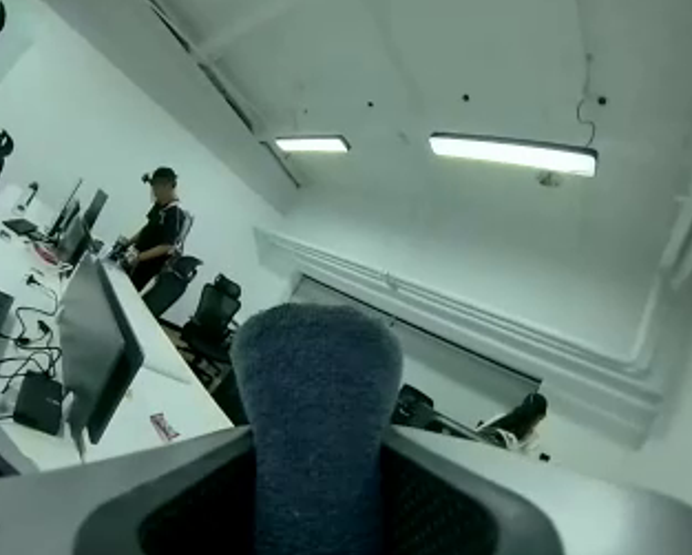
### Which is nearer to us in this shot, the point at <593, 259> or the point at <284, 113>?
The point at <593, 259> is the nearer one.

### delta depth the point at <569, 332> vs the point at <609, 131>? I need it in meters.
About 0.54 m further away.

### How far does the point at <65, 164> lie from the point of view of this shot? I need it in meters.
Close to 3.01 m.

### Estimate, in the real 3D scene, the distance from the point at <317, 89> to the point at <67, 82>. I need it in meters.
That's roughly 2.98 m.

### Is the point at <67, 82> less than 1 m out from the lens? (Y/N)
N

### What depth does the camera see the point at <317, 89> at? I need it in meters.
Around 3.47 m.

